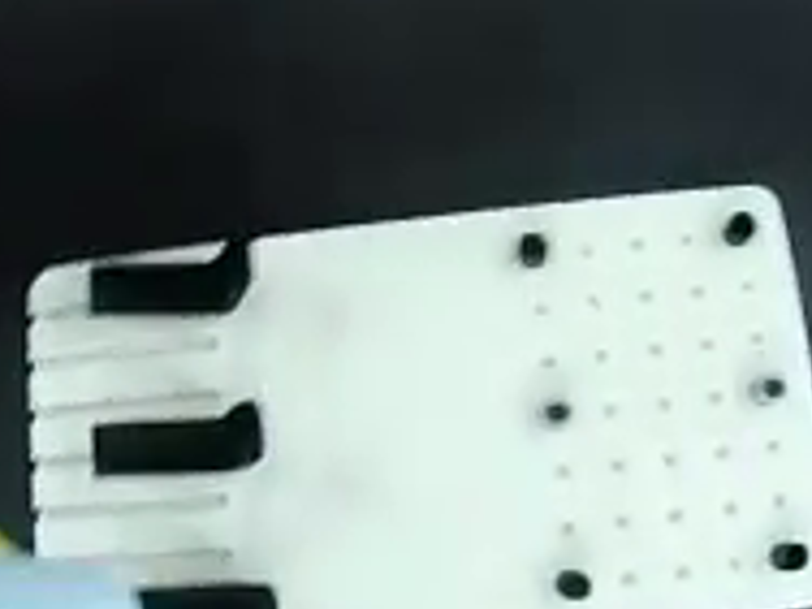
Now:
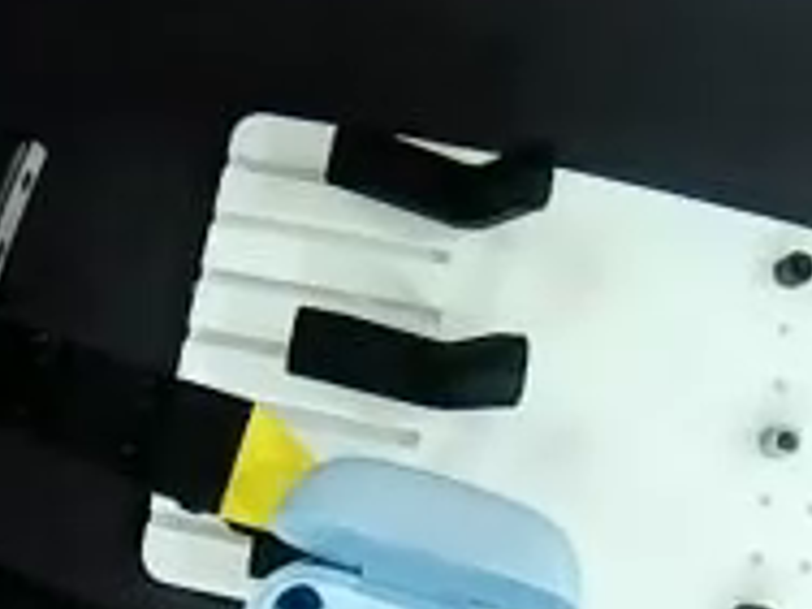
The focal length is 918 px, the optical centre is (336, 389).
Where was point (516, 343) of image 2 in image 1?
[250, 407]
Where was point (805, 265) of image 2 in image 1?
[540, 243]
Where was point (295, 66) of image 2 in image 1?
[77, 214]
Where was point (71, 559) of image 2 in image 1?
out of view
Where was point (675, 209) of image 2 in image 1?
[399, 234]
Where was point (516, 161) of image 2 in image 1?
[236, 245]
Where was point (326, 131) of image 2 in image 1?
[85, 271]
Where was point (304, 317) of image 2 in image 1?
[99, 431]
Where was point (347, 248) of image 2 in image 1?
[133, 360]
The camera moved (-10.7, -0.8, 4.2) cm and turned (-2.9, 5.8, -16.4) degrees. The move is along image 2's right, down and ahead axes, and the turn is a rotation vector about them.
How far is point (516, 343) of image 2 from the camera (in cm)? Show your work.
Same point in image 1: (250, 407)
Lens distortion: small
Corrected for the turn = (250, 407) rotated by (2.9, -5.8, 16.4) degrees = (161, 322)
Disparity in x = 161 - 516 = -355 px
Pixels from centre = 161 - 336 = -175 px
Depth = (focal length * move right - pixels from centre * move ahead) / disparity = (918 * (-10.7) - (-175) * 4.2) / (-355) = (-9822.6 - (-735)) / (-355) = -9087.6 / (-355) = 25.6 cm
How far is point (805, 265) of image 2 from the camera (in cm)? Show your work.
Same point in image 1: (540, 243)
Lens distortion: too large to triangulate
Depth by eye: about 28.4 cm
